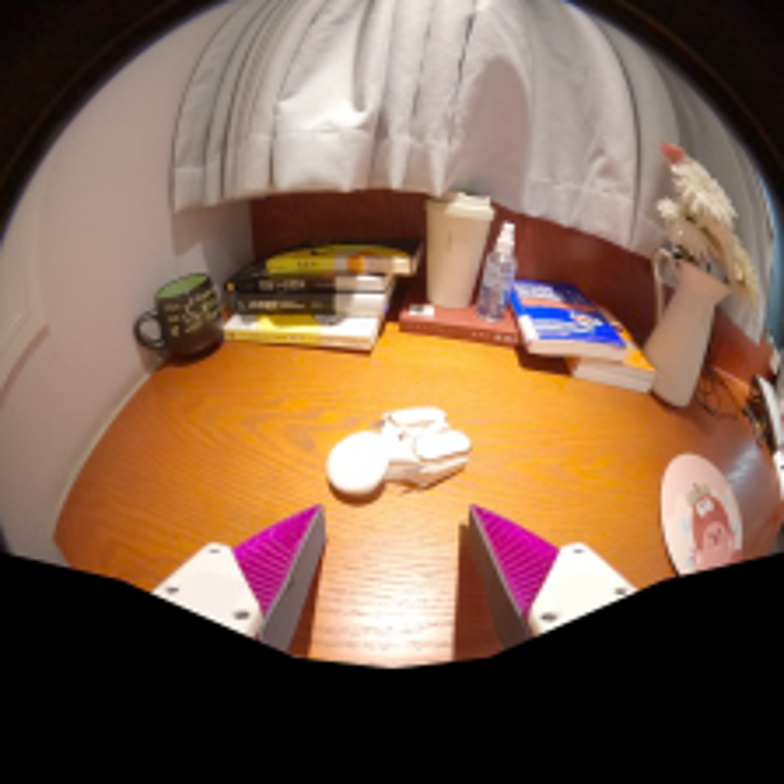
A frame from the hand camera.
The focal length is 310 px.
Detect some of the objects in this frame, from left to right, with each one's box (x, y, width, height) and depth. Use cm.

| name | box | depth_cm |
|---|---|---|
| black mug | [133, 273, 91, 84] | 29.4 |
| white plastic device | [154, 542, 108, 95] | 7.2 |
| book | [224, 315, 161, 35] | 35.6 |
| book | [224, 262, 168, 32] | 37.9 |
| book | [228, 287, 164, 28] | 36.6 |
| book | [266, 242, 154, 34] | 36.5 |
| white plastic device | [326, 406, 146, 91] | 22.0 |
| book | [399, 290, 123, 56] | 40.3 |
| white tumbler | [427, 192, 67, 116] | 32.8 |
| clear spray bottle | [476, 224, 42, 98] | 34.3 |
| book | [511, 280, 115, 80] | 36.5 |
| white plastic device | [528, 542, 109, 95] | 7.0 |
| book | [567, 304, 87, 88] | 31.7 |

